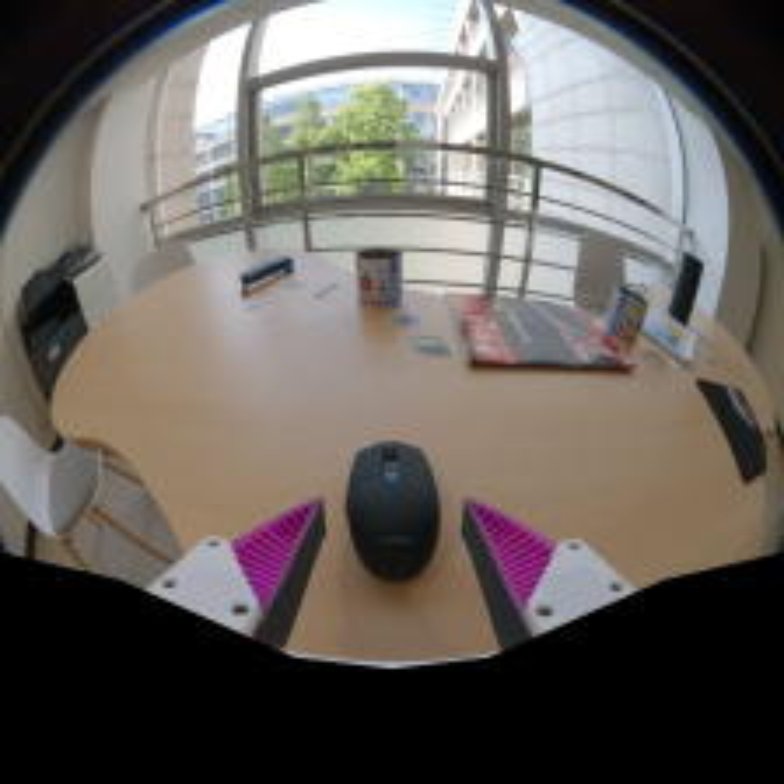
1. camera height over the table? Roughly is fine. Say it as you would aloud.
Eight inches.
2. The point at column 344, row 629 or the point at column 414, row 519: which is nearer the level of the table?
The point at column 344, row 629.
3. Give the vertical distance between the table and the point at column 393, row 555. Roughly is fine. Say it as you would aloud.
One inch.
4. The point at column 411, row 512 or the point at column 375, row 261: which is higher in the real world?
The point at column 375, row 261.
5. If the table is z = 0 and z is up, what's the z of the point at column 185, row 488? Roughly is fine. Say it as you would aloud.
Zero inches.
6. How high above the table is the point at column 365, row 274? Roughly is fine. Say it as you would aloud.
Two inches.
